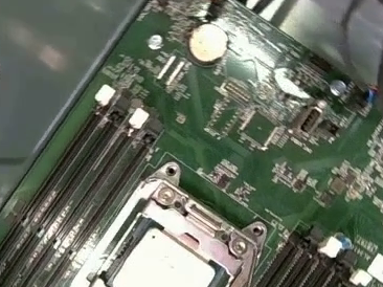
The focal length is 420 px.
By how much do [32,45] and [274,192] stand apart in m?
0.148

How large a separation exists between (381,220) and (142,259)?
12.9 centimetres

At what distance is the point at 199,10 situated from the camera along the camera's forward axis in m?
0.226

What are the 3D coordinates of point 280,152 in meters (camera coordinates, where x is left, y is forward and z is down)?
(-0.046, 0.228, 0.005)

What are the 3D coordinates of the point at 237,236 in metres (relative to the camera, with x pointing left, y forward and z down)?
(-0.023, 0.219, 0.048)

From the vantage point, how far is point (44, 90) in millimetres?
168

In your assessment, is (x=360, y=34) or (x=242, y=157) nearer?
(x=242, y=157)

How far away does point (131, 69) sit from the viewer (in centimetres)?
22.2

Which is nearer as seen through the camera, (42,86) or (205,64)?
(42,86)

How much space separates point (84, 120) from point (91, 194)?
0.128ft

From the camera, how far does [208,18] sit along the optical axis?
22.6 centimetres

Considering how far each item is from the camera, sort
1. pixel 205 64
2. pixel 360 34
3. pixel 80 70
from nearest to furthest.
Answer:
pixel 80 70
pixel 205 64
pixel 360 34

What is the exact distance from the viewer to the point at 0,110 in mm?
139

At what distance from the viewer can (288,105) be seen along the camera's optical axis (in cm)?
23.0

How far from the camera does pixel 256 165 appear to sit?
227mm

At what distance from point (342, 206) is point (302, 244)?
3.4cm

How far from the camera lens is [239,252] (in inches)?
8.51

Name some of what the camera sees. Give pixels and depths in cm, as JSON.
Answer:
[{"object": "cpu cover", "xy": [216, 230], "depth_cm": 21.8}]
